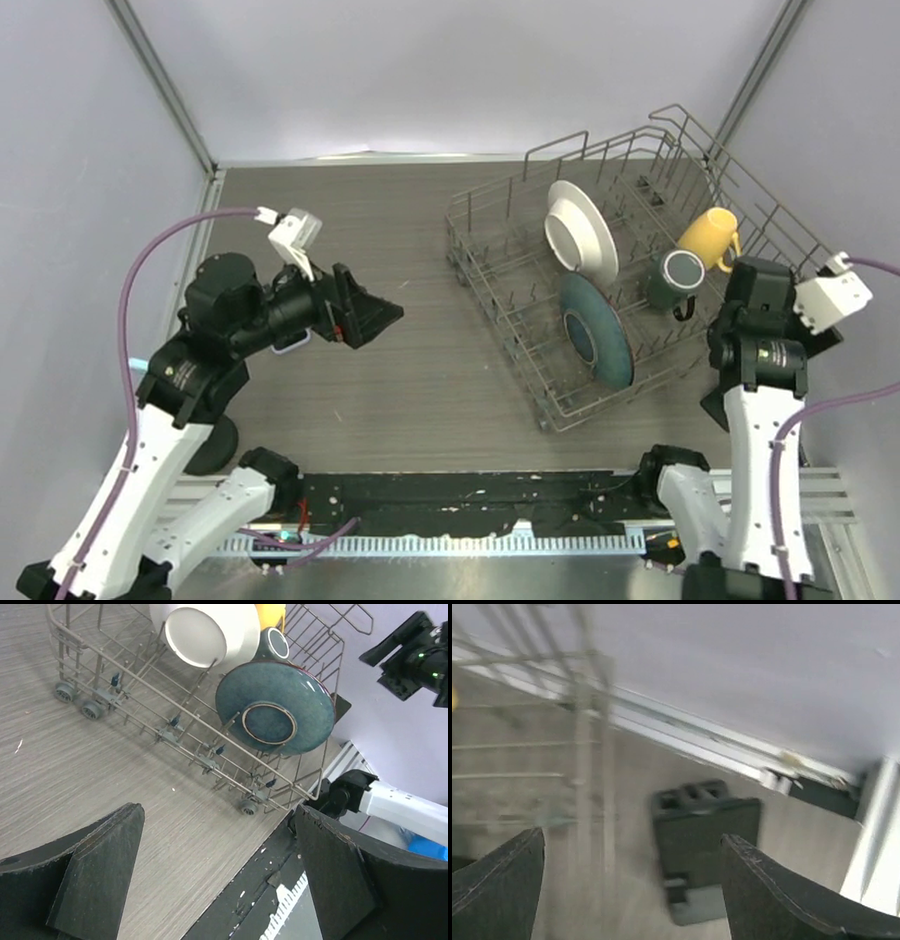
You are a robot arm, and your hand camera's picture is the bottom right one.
How far off is the small black block at pixel (701, 848) from the hand's fingertips?
(1) 0.139 m
(2) 0.257 m
Answer:
1
